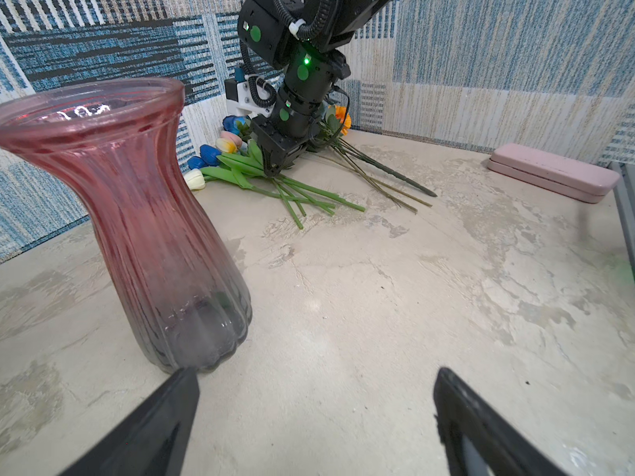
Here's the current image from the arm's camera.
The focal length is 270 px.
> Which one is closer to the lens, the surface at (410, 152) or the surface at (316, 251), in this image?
surface at (316, 251)
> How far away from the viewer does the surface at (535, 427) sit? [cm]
20.9
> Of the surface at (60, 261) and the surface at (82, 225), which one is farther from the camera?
surface at (82, 225)
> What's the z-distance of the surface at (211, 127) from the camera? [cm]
63.3
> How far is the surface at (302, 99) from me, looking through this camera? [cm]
33.9
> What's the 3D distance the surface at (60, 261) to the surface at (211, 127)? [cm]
39.6
